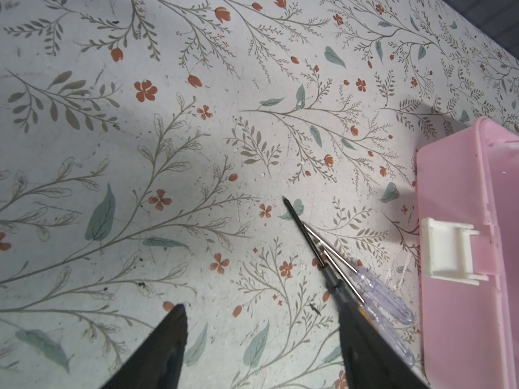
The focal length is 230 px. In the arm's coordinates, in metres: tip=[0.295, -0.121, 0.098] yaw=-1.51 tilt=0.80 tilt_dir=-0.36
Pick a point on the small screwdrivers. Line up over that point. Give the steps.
Small screwdrivers: pixel (310, 239)
Going straight down, the gripper lands at: (215, 286)
Gap right in the picture ≈ 0.080 m
Gap up in the picture ≈ 0.032 m
Picture right, in the arm's axes = (cos(yaw), sin(yaw)) = (cos(-1.51), sin(-1.51)) = (0.061, -0.998)
Picture up, in the arm's axes = (-sin(yaw), cos(yaw)) = (0.998, 0.061)
Move = gap right × picture right + gap up × picture up = 0.080 × (0.061, -0.998) + 0.032 × (0.998, 0.061) = (0.037, -0.078) m
Goal = tip + move = (0.295, -0.121) + (0.037, -0.078) = (0.332, -0.199) m
Length of the move = √(0.037² + (-0.078)²) = 0.086 m
Lined up already (within 0.02 m)? 0.086 ≥ 0.02, so no
